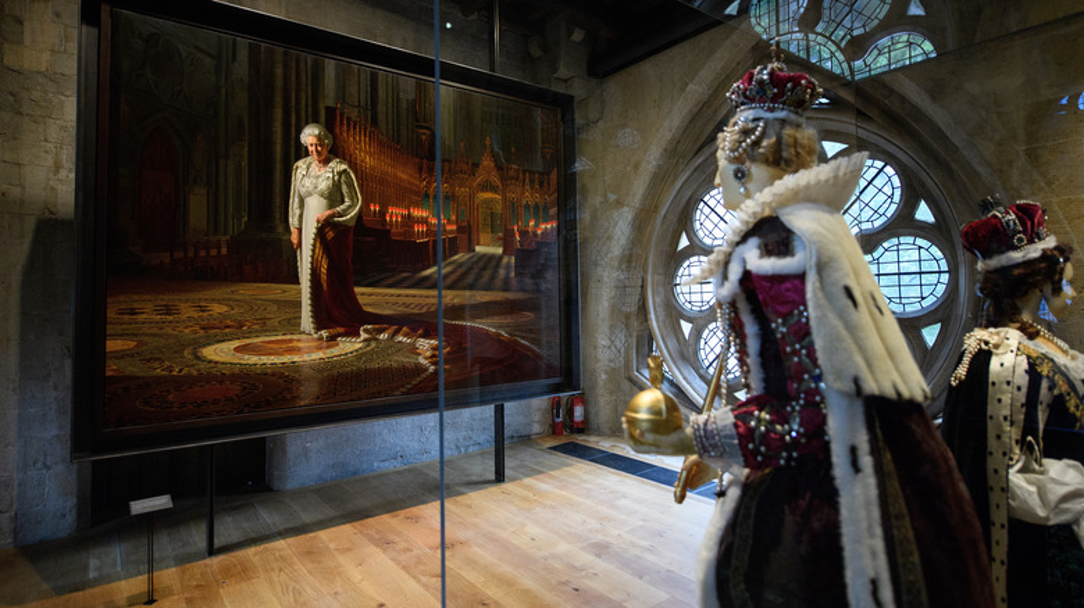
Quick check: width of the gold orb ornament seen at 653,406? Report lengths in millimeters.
37 mm
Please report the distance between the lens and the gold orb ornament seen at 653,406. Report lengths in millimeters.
Estimated at 453 mm.
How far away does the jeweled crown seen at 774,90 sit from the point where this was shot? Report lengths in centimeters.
About 48.4 cm from the camera.
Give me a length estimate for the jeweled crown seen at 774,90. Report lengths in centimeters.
I'd put the jeweled crown seen at 774,90 at 7.2 cm.
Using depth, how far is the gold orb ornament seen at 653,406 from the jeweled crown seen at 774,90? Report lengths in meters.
My estimate is 0.260 m.
